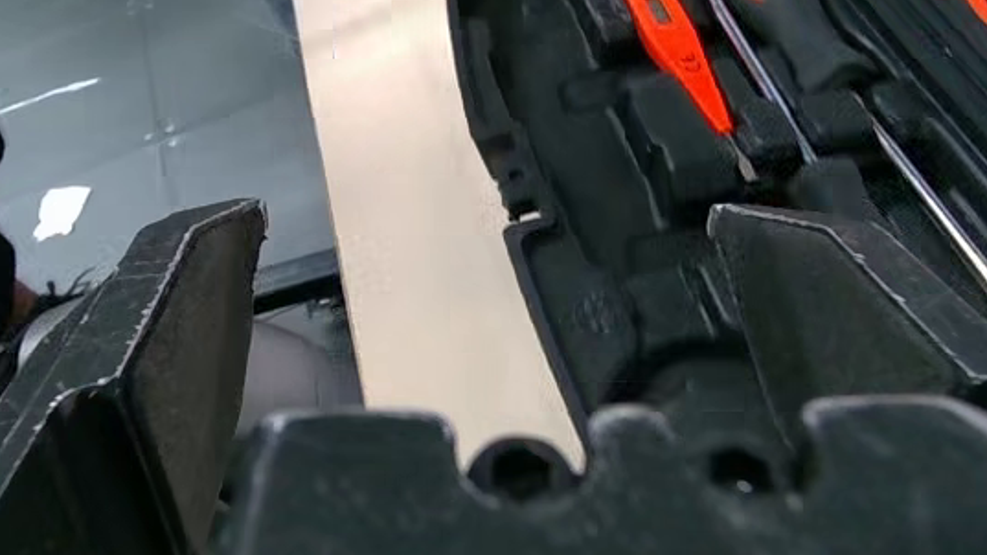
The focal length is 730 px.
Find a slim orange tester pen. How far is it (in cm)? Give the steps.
Position in the image: (662, 22)
Edges: (645, 49), (693, 25)
Size in the image = √((693 - 645)² + (49 - 25)²) = 54 px
Real size ≈ 1.9 cm
Depth = focal length × real size / size in the image = 730 × 1.9 / 54 = 25.7 cm
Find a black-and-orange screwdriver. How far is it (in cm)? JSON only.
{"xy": [791, 13], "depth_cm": 24.7}
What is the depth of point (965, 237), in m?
0.20
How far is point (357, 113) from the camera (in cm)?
28.2
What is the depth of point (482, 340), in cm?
21.8
